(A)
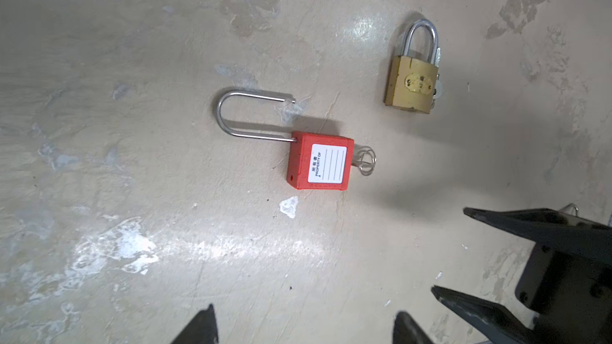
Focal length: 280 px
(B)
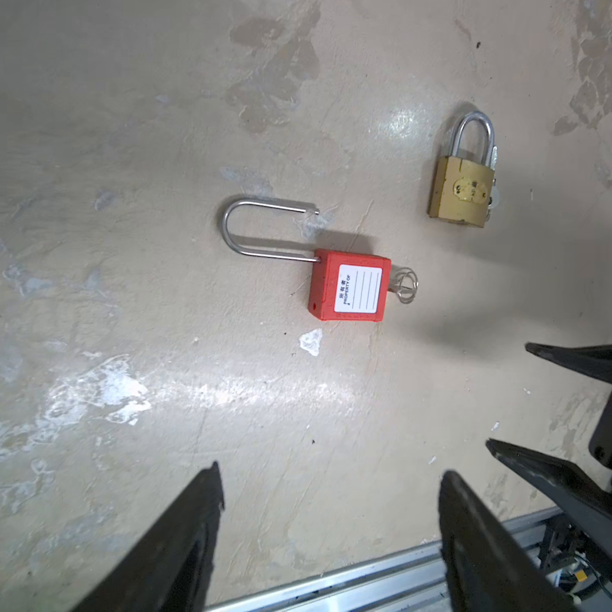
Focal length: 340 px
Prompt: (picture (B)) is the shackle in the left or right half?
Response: right

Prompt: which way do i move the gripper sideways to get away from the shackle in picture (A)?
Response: left

